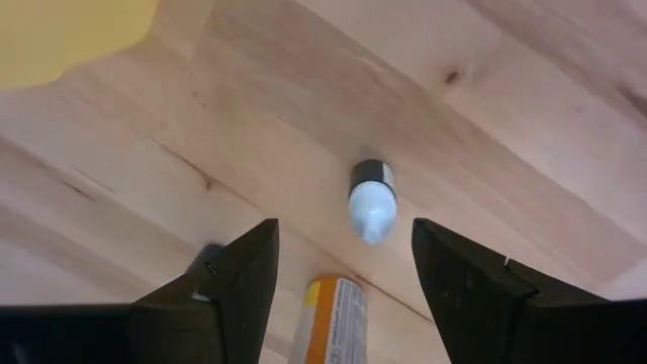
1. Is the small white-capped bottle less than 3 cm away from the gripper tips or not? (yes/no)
yes
